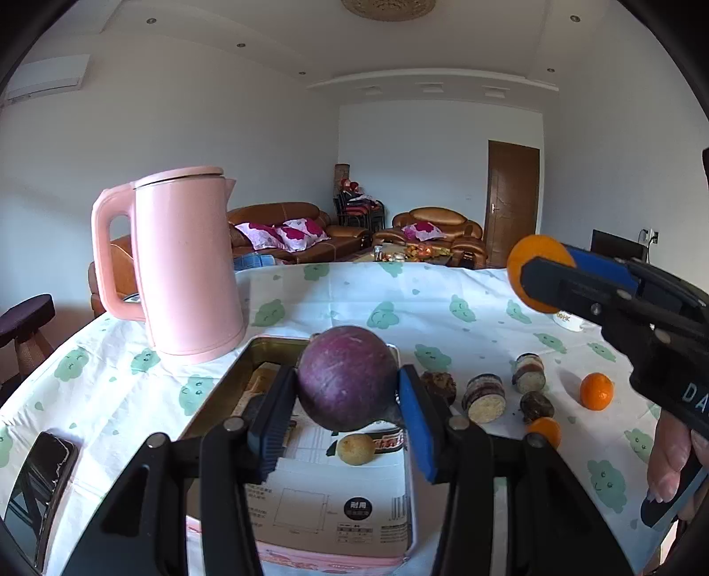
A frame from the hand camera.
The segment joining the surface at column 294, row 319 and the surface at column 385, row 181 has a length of fourteen feet.
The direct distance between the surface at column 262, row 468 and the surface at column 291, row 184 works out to thirteen feet.
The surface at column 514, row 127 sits ten feet from the camera.
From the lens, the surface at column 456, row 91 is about ten feet away.
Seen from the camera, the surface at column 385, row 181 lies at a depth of fourteen feet.
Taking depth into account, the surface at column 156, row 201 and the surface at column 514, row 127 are sixteen feet apart.
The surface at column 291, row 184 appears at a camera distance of eleven feet.
